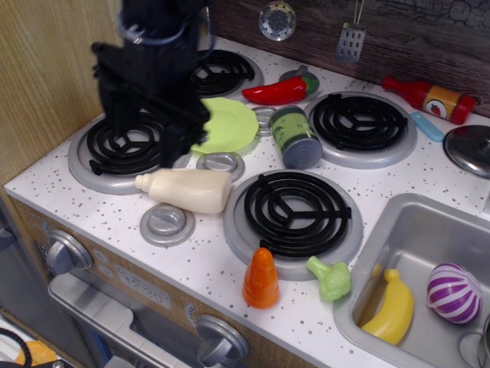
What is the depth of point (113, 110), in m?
0.352
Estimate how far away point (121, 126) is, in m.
0.373
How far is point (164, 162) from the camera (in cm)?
35.2
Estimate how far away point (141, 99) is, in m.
0.333
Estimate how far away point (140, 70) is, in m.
0.303
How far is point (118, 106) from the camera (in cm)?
35.4
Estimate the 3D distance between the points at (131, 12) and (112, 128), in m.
0.114
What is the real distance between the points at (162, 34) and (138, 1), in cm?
2.3
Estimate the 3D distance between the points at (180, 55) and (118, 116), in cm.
8.2
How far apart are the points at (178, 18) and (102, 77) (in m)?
0.091
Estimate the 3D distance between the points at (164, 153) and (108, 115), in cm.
5.6
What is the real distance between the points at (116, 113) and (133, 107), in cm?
2.0
